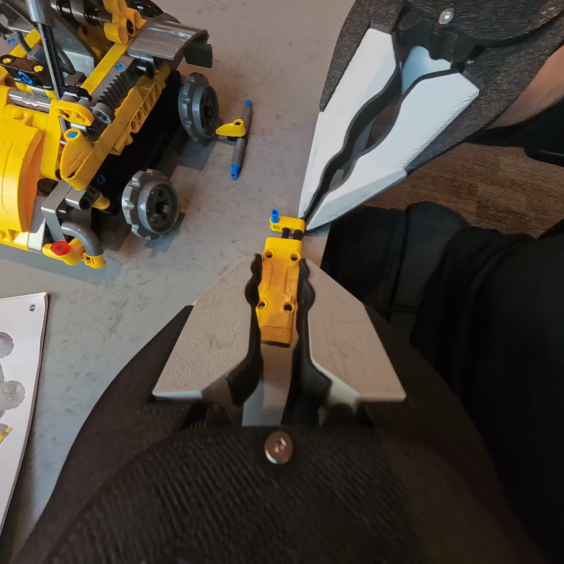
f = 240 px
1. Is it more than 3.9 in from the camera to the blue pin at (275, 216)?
Yes
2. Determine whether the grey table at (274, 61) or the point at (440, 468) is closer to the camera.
the point at (440, 468)
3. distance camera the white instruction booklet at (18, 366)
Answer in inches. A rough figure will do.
Approximately 5 in.
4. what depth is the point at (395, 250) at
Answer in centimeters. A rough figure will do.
Approximately 27 cm.
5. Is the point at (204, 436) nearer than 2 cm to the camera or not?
No
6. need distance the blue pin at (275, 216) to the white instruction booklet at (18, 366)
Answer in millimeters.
approx 167 mm
